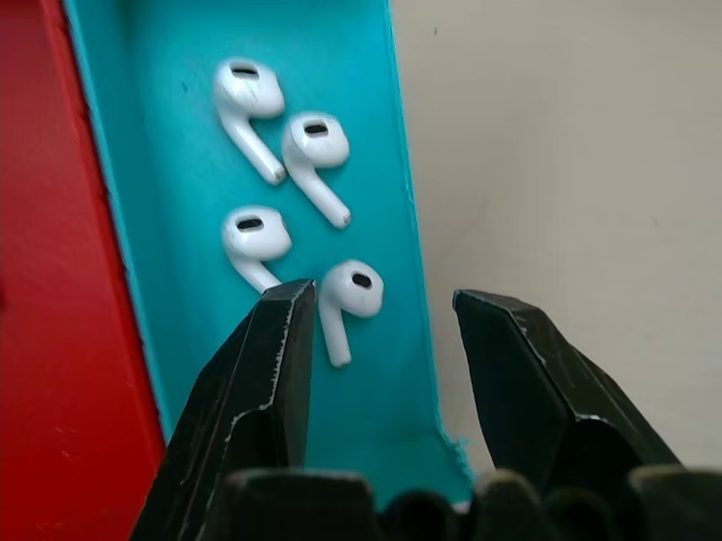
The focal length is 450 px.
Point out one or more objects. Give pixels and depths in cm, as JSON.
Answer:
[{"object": "earbuds", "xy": [315, 185], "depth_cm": 12.9}]

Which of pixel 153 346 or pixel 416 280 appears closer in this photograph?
pixel 153 346

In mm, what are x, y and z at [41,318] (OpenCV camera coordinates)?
(-83, 13, 115)

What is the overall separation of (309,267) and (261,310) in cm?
5.5

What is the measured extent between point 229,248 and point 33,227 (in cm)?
5.0

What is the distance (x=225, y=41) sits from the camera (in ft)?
0.400

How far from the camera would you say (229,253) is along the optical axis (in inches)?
4.85

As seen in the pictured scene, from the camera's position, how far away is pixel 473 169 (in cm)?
13.5

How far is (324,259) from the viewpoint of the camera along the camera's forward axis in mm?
134

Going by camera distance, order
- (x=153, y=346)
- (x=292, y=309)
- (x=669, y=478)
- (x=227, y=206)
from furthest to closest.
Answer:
(x=227, y=206) → (x=153, y=346) → (x=292, y=309) → (x=669, y=478)

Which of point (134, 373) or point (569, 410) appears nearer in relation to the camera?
point (569, 410)

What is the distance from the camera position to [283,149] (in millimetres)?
128

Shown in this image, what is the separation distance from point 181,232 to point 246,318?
0.181 ft

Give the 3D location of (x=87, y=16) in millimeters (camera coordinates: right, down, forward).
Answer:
(-59, -56, 96)

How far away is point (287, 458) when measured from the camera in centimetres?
6.4

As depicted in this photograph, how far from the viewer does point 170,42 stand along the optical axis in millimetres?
118

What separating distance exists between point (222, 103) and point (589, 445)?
113 mm

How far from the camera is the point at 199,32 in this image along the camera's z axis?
0.392 ft
